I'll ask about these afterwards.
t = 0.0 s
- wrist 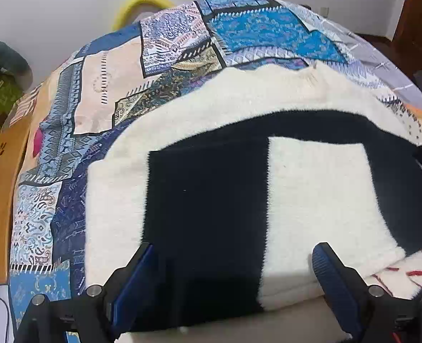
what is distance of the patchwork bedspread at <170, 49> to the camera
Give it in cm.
45.0
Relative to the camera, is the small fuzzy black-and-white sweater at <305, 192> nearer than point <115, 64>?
Yes.
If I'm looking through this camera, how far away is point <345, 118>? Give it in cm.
19.8
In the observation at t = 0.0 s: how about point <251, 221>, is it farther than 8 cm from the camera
Yes.
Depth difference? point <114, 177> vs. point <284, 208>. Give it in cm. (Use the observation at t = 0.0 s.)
4.7
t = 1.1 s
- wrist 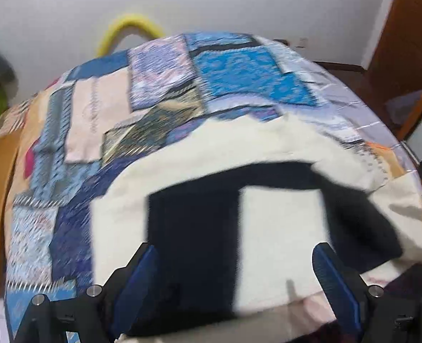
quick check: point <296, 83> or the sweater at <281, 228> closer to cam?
sweater at <281, 228>
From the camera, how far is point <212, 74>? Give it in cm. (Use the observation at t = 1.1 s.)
48.9
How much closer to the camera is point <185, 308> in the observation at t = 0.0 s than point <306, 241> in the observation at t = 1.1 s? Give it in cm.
8.2
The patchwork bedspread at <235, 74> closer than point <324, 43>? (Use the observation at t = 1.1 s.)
Yes.
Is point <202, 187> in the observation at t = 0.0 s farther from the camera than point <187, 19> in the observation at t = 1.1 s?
No.
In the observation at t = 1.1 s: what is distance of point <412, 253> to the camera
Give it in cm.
15.6
